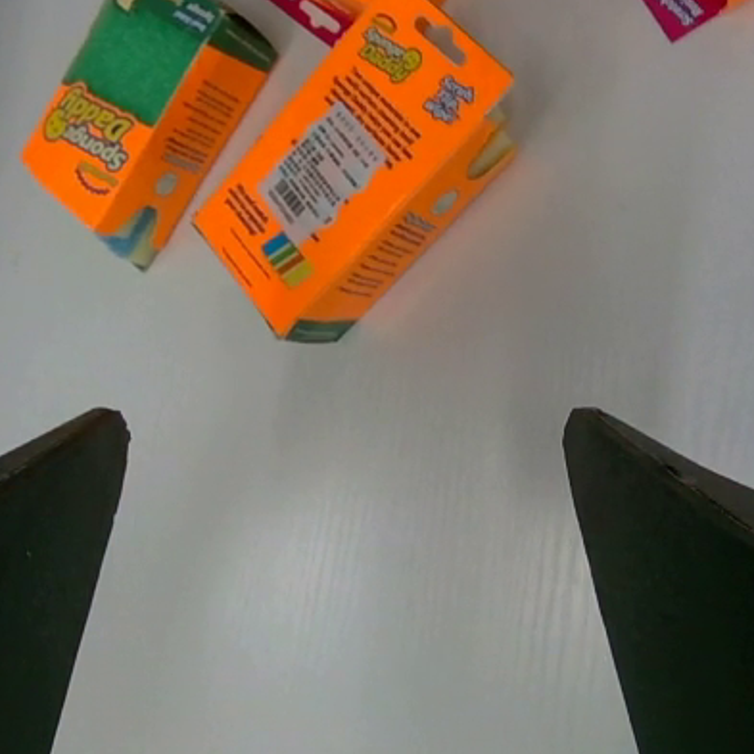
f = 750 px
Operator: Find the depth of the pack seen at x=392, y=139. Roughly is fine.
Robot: Roughly 11 in from the viewpoint.
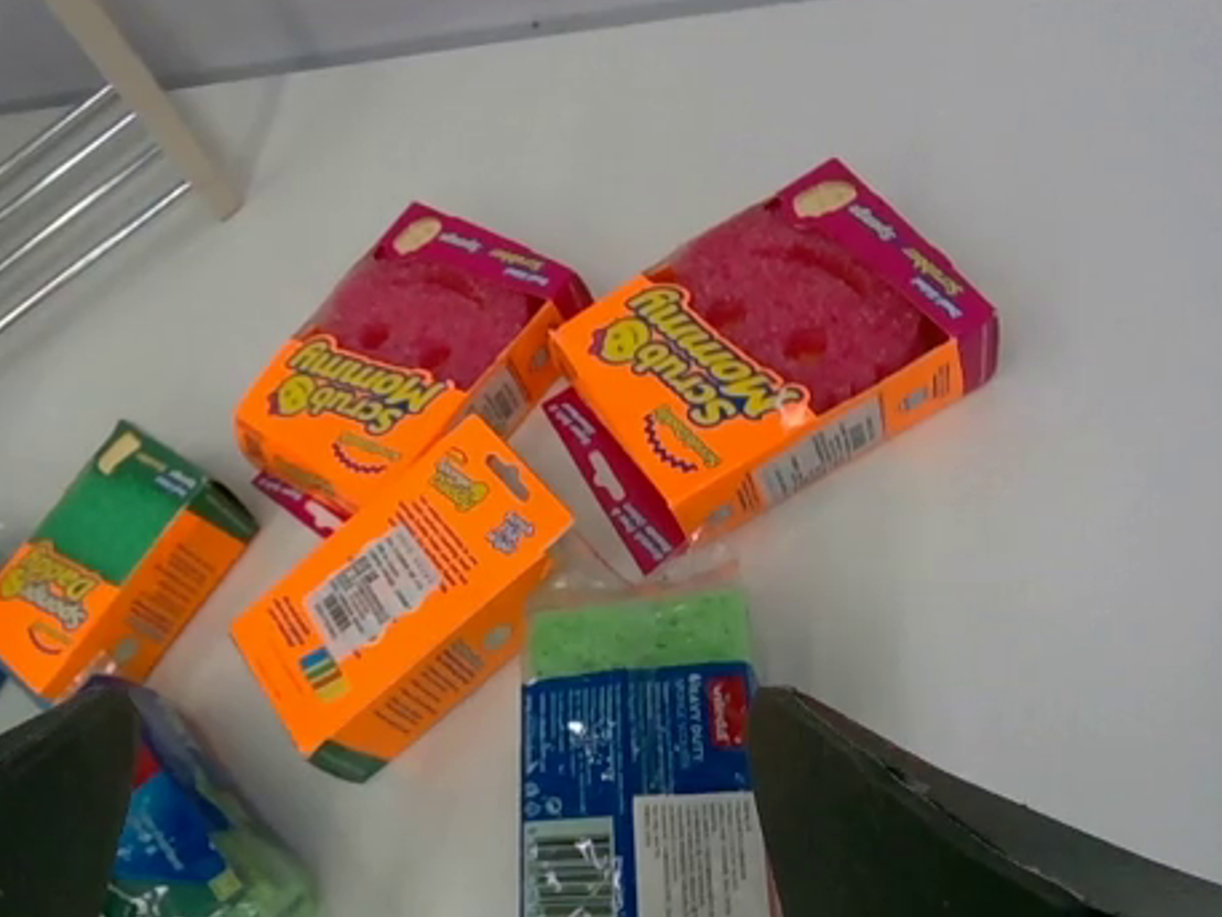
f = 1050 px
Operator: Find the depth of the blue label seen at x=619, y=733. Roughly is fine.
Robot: Roughly 13 in from the viewpoint.
